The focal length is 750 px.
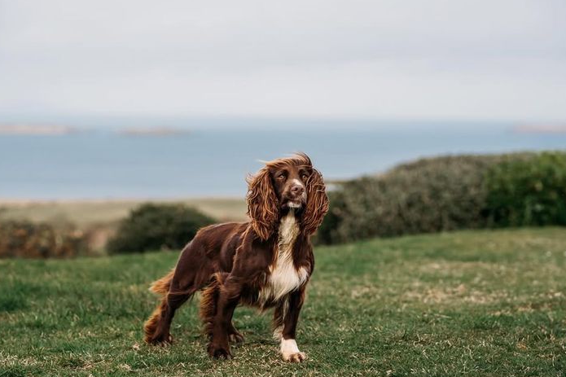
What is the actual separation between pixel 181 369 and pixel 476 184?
12655mm

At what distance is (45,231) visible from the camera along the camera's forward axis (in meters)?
18.1

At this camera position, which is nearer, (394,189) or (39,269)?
(39,269)

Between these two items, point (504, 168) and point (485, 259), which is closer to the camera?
point (485, 259)

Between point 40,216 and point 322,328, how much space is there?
62.4ft

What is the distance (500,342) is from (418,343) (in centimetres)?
78

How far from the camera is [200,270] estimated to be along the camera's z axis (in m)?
6.92

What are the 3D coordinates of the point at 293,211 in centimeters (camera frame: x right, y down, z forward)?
(9, 19, 622)

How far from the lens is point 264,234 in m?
6.23

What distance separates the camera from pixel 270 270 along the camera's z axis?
633 cm

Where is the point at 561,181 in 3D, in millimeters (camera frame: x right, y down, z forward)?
(6565, -172, 17602)

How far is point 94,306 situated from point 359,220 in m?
9.25

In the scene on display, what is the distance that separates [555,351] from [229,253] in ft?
10.2

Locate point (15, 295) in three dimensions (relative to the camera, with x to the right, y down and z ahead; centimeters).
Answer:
(-335, 134, 930)

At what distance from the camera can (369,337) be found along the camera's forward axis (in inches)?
291

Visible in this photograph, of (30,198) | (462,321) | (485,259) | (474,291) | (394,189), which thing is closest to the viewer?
(462,321)

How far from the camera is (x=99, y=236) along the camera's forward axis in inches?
772

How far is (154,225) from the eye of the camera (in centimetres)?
1635

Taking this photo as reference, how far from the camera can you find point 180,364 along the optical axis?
6.53 meters

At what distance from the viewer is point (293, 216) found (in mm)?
6251

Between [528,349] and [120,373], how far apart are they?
145 inches

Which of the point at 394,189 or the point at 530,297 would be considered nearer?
the point at 530,297

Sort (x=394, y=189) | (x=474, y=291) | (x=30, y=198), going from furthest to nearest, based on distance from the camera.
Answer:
(x=30, y=198), (x=394, y=189), (x=474, y=291)
